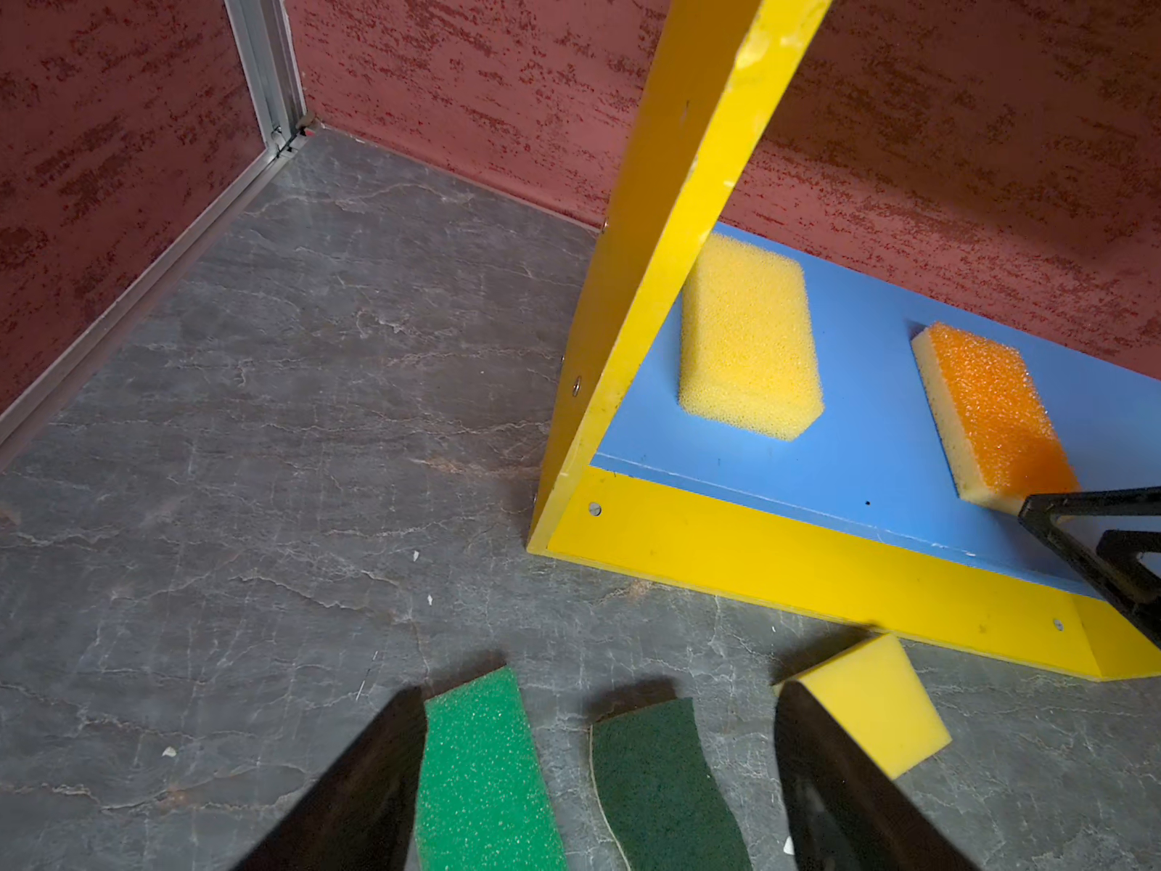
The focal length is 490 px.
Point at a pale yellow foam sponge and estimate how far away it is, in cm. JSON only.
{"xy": [747, 382], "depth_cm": 24.5}
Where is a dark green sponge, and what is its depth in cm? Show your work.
Location: (665, 808)
Edge pixels: (607, 821), (714, 781)
Size in the image = sqrt((714 - 607)**2 + (821 - 781)**2) = 114 px
Real size ~ 6.5 cm
Depth = focal length * real size / size in the image = 490 * 6.5 / 114 = 27.9 cm
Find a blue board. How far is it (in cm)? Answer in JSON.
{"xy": [859, 479], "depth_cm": 26.9}
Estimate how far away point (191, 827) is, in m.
0.237
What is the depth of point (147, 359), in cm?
33.7
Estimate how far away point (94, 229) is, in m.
0.367
